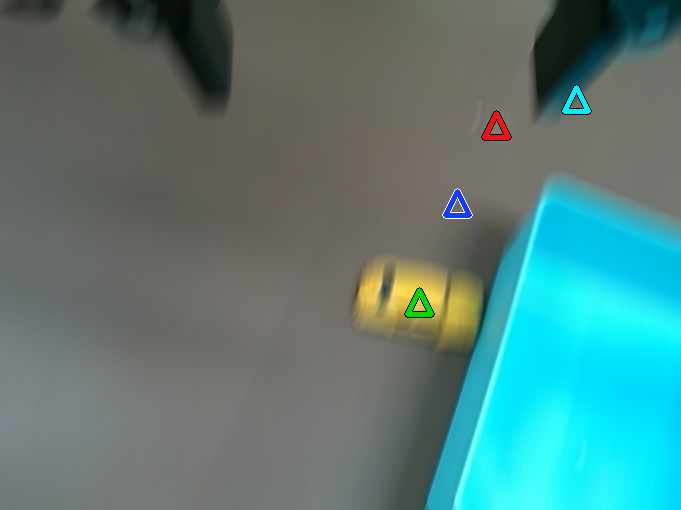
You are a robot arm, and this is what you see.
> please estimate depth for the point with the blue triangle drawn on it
48.8 centimeters.
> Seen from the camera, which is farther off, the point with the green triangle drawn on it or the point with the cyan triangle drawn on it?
The point with the cyan triangle drawn on it.
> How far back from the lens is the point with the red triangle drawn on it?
52.3 centimeters.
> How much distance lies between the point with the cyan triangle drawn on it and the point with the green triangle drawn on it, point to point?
30.6 centimeters.
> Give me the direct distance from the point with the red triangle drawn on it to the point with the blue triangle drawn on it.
10.1 centimeters.
